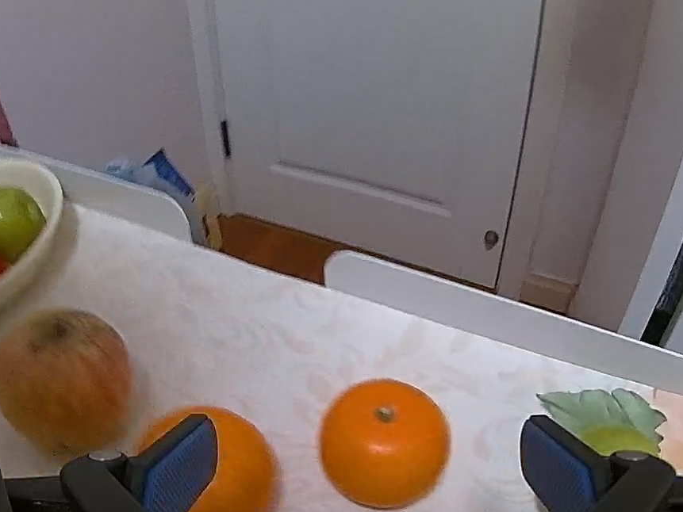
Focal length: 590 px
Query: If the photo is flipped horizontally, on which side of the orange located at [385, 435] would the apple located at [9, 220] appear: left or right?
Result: Right
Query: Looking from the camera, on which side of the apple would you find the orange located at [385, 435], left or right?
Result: Right
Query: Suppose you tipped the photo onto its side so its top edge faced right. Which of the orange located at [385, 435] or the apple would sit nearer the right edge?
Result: The apple
